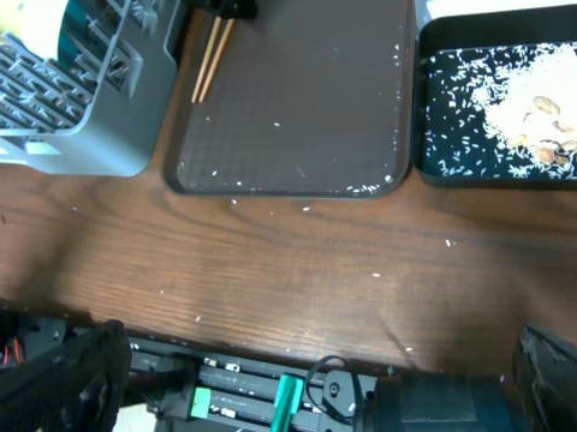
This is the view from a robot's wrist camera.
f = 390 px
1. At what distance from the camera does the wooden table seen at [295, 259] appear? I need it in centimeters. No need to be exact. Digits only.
41
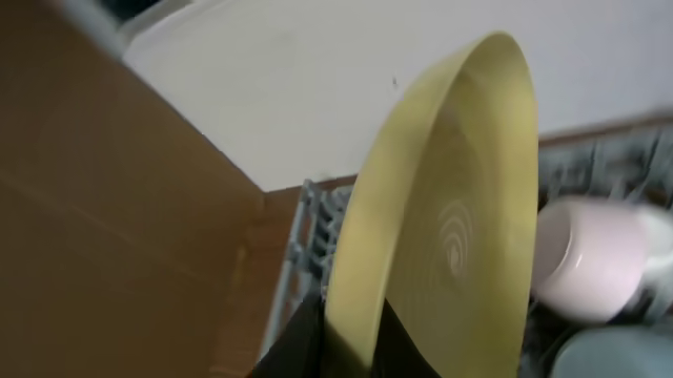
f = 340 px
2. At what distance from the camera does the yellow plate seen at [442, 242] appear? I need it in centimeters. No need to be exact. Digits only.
14
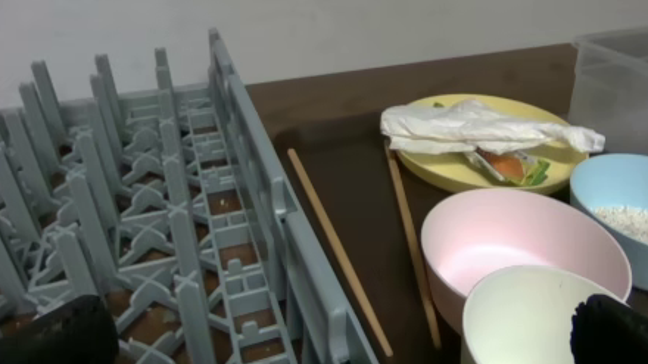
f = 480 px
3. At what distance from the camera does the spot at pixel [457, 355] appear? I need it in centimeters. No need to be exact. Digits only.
28
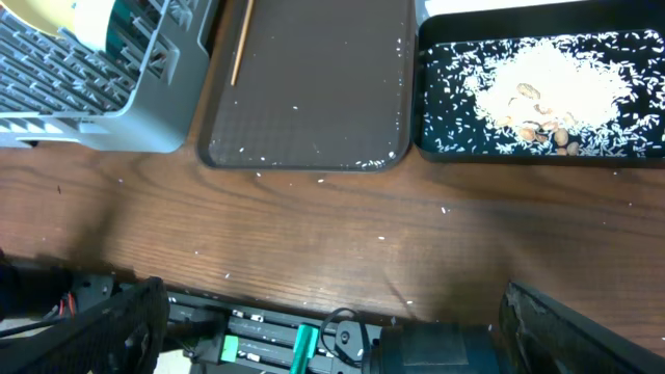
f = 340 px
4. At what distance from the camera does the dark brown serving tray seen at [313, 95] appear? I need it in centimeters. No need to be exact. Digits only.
46
